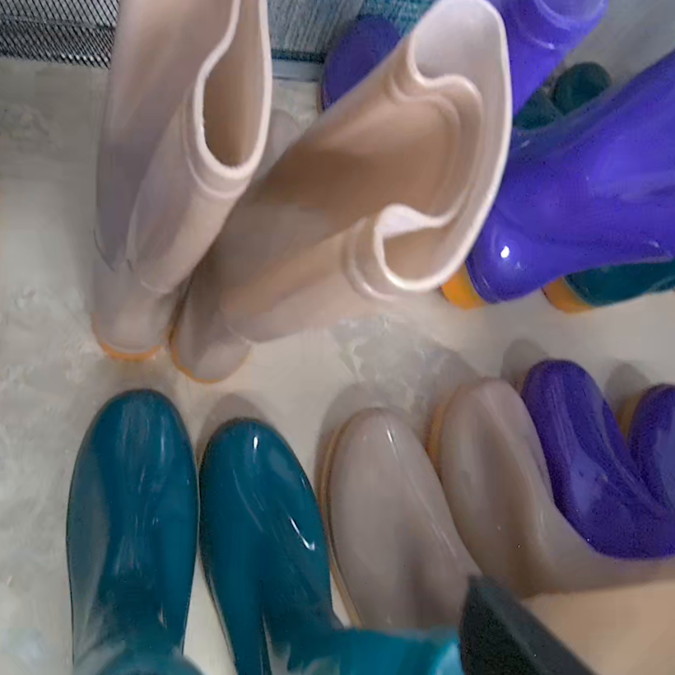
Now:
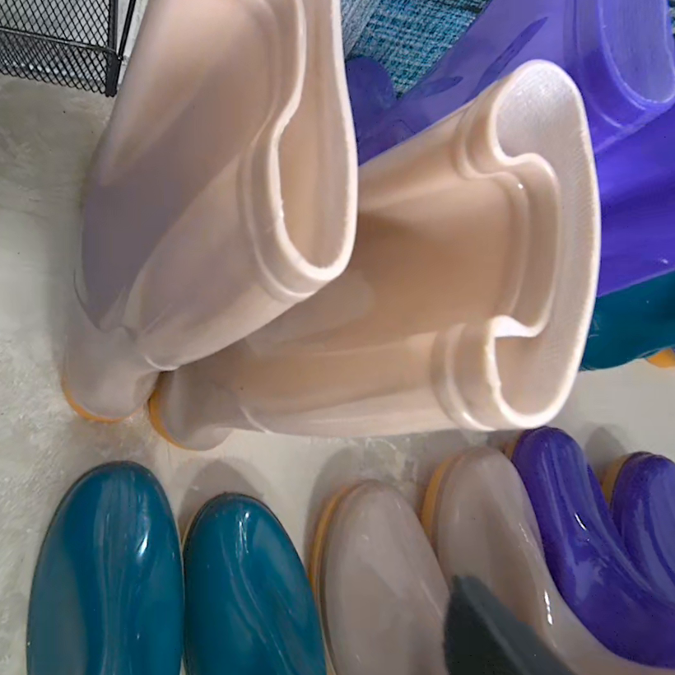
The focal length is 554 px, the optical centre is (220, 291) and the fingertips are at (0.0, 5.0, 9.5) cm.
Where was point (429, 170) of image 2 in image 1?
[373, 101]
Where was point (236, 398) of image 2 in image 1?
[223, 317]
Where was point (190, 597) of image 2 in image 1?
[205, 503]
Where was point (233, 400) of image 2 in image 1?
[221, 320]
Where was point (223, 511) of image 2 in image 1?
[233, 432]
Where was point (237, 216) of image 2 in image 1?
[178, 139]
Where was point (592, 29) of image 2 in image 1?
out of view
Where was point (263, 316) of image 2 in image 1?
[211, 224]
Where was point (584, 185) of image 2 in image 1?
[500, 98]
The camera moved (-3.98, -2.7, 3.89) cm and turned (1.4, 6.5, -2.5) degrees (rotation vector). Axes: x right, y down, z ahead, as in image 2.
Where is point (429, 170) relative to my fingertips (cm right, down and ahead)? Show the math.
Same point in image 1: (373, 101)
Lens distortion: small
With the camera's turn undone = (373, 101) rotated by (-1.4, -6.5, 2.5) degrees = (314, 126)
Shift in x = 314 − 429 = -115 px
Pixels from centre = 314 − 220 = 94 px
Depth = (focal length × move right − pixels from centre × move ahead) / shift = (554 × (-3.98) − 94 × 3.89) / (-115) = (-2204.92 − 365.66) / (-115) = -2570.58 / (-115) = 22.4 cm
Right of the camera ≈ 8.5 cm
Down from the camera ≈ -4.6 cm
Offset = (right, down, depth) − fingertips = (8.5, -4.6, 22.4) − (0.0, 5.0, 9.5) = (8.5, -9.6, 12.9) cm
Is that point where the fingertips would close? no
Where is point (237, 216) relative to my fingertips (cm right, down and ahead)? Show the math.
Same point in image 1: (178, 139)
Lens distortion: small
With the camera's turn undone = (178, 139) rotated by (-1.4, -6.5, 2.5) degrees = (121, 148)
Shift in x = 121 − 237 = -116 px
Pixels from centre = 121 − 220 = -99 px
Depth = (focal length × move right − pixels from centre × move ahead) / shift = (554 × (-3.98) − (-99) × 3.89) / (-116) = (-2204.92 − (-385.11)) / (-116) = -1819.81 / (-116) = 15.7 cm
Right of the camera = (x − centre x) × depth / focal length = (237 − 220) × 15.7 / 554 = 0.5 cm
Down from the camera = (y − centre y) × depth / focal length = (216 − 291) × 15.7 / 554 = -2.1 cm
Offset = (right, down, depth) − fingertips = (0.5, -2.1, 15.7) − (0.0, 5.0, 9.5) = (0.5, -7.1, 6.2) cm
Is that point where the fingertips would close? no
